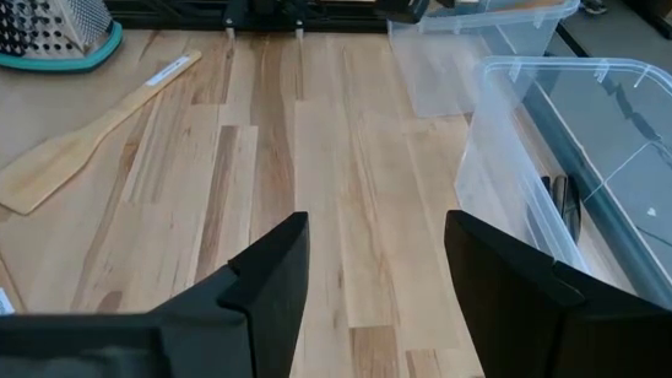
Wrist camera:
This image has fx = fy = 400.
1. Please say whether the wooden utensil seen at 26,182 lies to the right of the robot's hand. (yes/no)
No
2. Estimate the camera's range to the wooden utensil seen at 26,182. Give it in centimeters.
40.1 cm
